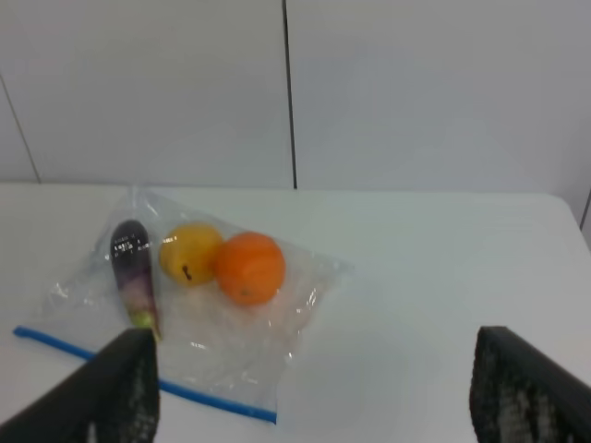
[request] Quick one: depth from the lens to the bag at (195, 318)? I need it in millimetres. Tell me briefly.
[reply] Close to 600 mm.
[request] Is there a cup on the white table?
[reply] No, there is no cup on the table.
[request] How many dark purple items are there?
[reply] There is one dark purple item.
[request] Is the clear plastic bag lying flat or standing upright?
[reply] The bag is lying flat on the table.
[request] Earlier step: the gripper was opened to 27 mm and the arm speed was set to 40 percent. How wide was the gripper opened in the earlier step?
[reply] 27 mm
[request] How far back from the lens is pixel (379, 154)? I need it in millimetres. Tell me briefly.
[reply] About 739 mm from the camera.
